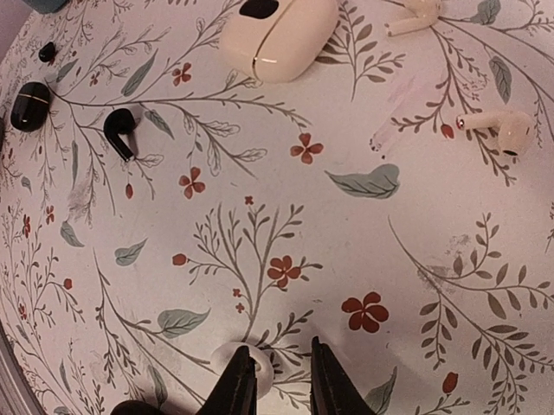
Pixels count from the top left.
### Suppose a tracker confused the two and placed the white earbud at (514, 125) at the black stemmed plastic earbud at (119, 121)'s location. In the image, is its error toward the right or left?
left

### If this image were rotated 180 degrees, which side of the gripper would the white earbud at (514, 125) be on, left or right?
left

